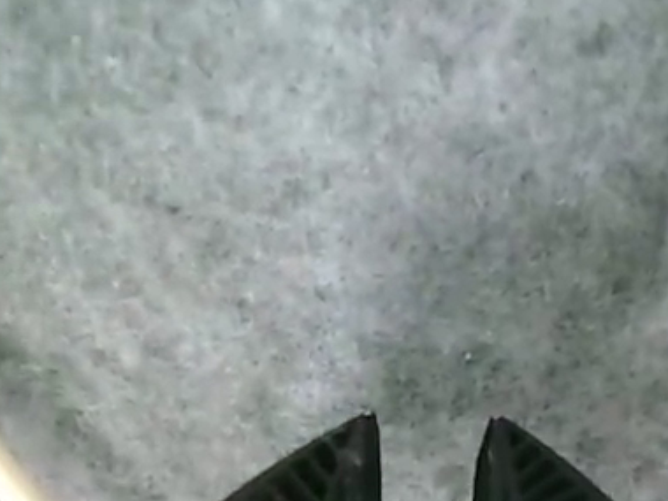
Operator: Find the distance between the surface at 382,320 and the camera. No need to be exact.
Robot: around 13 cm
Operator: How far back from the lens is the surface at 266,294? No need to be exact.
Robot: around 13 cm
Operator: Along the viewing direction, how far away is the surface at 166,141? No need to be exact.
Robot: around 13 cm
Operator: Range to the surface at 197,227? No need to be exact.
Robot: around 13 cm
